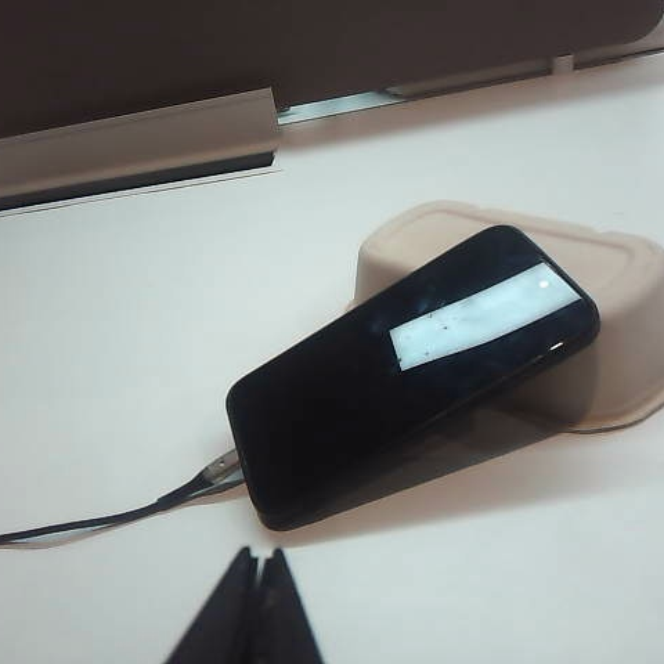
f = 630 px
The longest measurement of the phone at (490, 314) is around 0.161 m.
The camera sees the phone at (490, 314) at a depth of 0.266 m.
